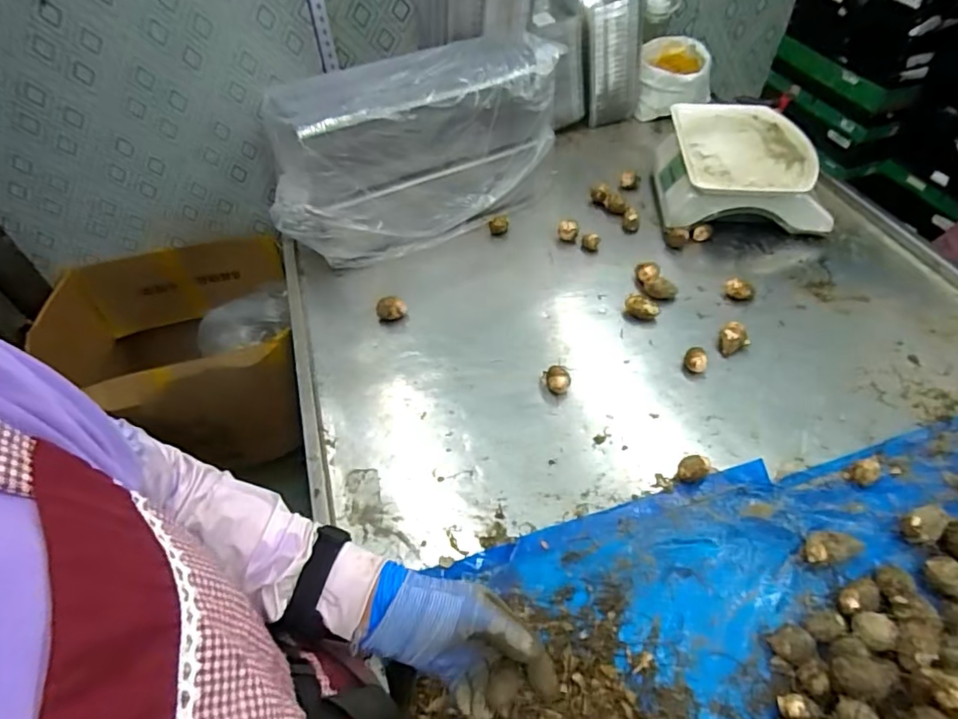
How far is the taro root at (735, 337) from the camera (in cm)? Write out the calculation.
Opposite edges: (731, 321), (731, 355)
Actual span: about 5.3 cm
Apparent span = 355 - 321 = 34 px
Focal length: about 550 px
Depth = focal length * actual span / apparent span = 550 * 5.3 / 34 = 85.7 cm
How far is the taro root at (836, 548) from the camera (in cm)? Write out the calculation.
Opposite edges: (801, 548), (862, 548)
Actual span: about 7.1 cm
Apparent span = 862 - 801 = 61 px
Depth = focal length * actual span / apparent span = 550 * 7.1 / 61 = 64.0 cm
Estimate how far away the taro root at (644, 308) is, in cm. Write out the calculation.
Opposite edges: (623, 310), (660, 310)
Actual span: about 6.1 cm
Apparent span = 660 - 623 = 37 px
Depth = focal length * actual span / apparent span = 550 * 6.1 / 37 = 90.7 cm
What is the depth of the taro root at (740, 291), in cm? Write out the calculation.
Opposite edges: (723, 290), (754, 290)
Actual span: about 5.3 cm
Apparent span = 754 - 723 = 31 px
Depth = focal length * actual span / apparent span = 550 * 5.3 / 31 = 94.0 cm
